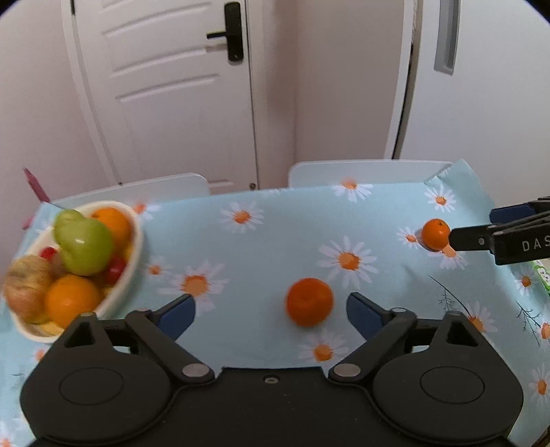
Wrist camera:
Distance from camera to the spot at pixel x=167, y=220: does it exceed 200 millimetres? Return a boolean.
True
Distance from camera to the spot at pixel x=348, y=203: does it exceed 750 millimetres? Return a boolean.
False
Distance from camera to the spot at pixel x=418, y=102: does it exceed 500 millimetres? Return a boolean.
False
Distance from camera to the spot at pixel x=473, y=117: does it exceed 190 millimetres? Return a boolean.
True
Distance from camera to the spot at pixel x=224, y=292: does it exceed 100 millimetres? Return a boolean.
True
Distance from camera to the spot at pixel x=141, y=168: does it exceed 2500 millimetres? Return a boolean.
False
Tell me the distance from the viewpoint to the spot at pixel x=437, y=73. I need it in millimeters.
285
